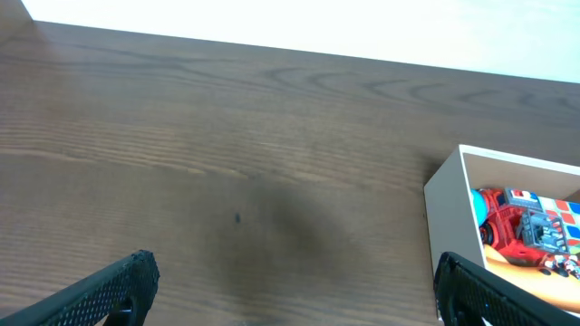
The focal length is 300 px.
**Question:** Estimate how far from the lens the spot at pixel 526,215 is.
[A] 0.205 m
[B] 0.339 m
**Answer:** B

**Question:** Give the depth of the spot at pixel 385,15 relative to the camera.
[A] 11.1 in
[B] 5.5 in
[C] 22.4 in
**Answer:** C

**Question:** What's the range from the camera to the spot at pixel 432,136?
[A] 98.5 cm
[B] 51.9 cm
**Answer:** B

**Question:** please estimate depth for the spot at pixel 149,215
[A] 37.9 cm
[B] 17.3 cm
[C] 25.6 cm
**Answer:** A

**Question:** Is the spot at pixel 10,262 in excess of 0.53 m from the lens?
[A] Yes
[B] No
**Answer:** B

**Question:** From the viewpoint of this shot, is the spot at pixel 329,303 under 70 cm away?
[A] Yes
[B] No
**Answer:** A

